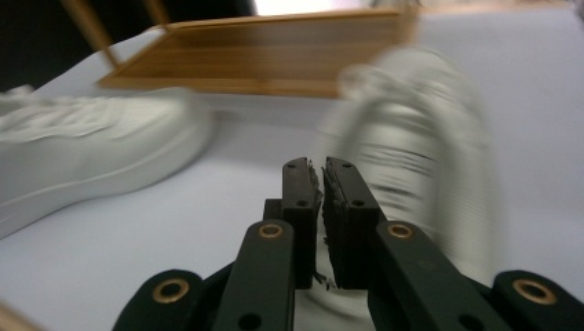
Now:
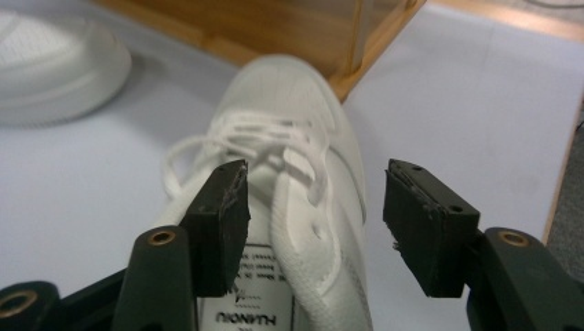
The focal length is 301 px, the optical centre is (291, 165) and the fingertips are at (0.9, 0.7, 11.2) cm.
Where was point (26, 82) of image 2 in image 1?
[145, 144]
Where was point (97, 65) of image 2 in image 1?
[195, 117]
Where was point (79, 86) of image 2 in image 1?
[184, 138]
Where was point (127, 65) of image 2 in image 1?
[209, 120]
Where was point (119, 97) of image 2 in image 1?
[210, 146]
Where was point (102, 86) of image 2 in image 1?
[197, 138]
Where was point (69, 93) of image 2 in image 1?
[177, 146]
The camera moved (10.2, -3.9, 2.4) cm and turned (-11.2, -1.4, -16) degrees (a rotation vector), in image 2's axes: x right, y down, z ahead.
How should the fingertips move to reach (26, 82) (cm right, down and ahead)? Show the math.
Match in image 1: (145, 144)
Lens distortion: small
With the camera's turn undone = (145, 144) rotated by (11.2, 1.4, 16) degrees = (167, 44)
Disparity in x = 167 − 26 = 141 px
Pixels from centre = 167 − 291 = -124 px
Depth = (focal length × move right − pixels from centre × move ahead) / disparity = (301 × 10.2 − (-124) × 2.4) / 141 = (3070.2 − (-297.6)) / 141 = 3367.8 / 141 = 23.9 cm
Right of the camera ≈ -21.3 cm
Down from the camera ≈ -6.7 cm
Offset = (right, down, depth) − fingertips = (-21.3, -6.7, 23.9) − (0.9, 0.7, 11.2) = (-22.2, -7.4, 12.7) cm
Is that point where the fingertips would close? no
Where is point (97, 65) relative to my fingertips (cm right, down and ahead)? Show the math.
Match in image 1: (195, 117)
Lens distortion: small
With the camera's turn undone = (195, 117) rotated by (11.2, 1.4, 16) degrees = (224, 30)
Disparity in x = 224 − 97 = 127 px
Pixels from centre = 224 − 291 = -67 px
Depth = (focal length × move right − pixels from centre × move ahead) / disparity = (301 × 10.2 − (-67) × 2.4) / 127 = (3070.2 − (-160.8)) / 127 = 3231 / 127 = 25.4 cm
Right of the camera ≈ -16.6 cm
Down from the camera ≈ -8.5 cm
Offset = (right, down, depth) − fingertips = (-16.6, -8.5, 25.4) − (0.9, 0.7, 11.2) = (-17.5, -9.2, 14.2) cm
Is that point where the fingertips would close? no
